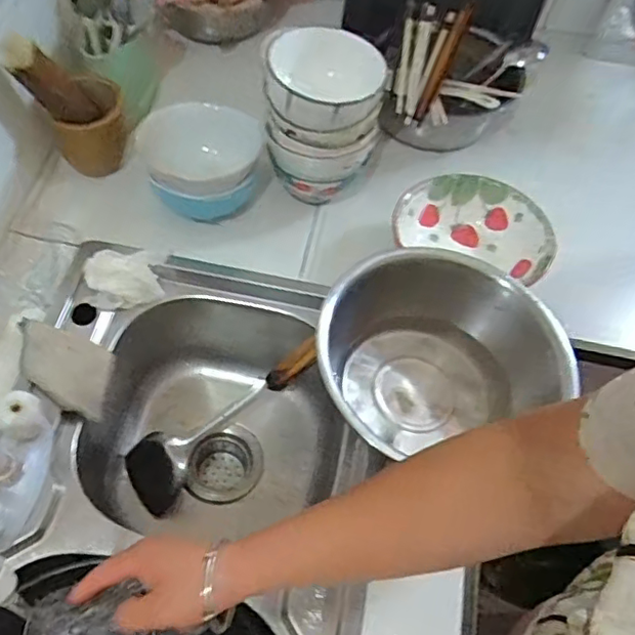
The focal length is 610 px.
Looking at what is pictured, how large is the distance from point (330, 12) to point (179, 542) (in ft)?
2.819

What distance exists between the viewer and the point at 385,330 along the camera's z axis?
2.269 feet

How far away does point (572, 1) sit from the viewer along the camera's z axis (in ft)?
3.544

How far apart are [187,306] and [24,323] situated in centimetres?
19.3

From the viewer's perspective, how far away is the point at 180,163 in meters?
0.759

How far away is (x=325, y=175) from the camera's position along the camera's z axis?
0.722 metres

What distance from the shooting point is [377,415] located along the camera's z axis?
24.65 inches

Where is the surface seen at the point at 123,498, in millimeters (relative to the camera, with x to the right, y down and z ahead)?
(-244, 226, 713)

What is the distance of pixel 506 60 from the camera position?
86.6 centimetres

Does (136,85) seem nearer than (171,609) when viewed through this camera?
No

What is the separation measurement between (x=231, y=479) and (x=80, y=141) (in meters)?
0.477

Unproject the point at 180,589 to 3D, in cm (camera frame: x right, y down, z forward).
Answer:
(-10.0, 19.9, 41.6)

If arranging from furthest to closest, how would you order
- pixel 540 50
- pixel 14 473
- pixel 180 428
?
1. pixel 540 50
2. pixel 180 428
3. pixel 14 473

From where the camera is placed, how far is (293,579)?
40.9 centimetres

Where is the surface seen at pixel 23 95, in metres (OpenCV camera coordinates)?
(-0.343, -0.255, 0.687)

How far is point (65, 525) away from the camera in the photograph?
552 mm

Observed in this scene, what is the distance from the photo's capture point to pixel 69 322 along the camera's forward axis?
2.182 ft

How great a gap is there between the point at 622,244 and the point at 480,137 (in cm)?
26.0

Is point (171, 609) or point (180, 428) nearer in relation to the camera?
point (171, 609)

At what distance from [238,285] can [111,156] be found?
23.2cm

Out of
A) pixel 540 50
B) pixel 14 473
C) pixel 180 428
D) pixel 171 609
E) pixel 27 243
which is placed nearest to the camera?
pixel 171 609

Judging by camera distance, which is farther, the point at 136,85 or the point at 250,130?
the point at 136,85

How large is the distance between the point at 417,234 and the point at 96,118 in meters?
0.410
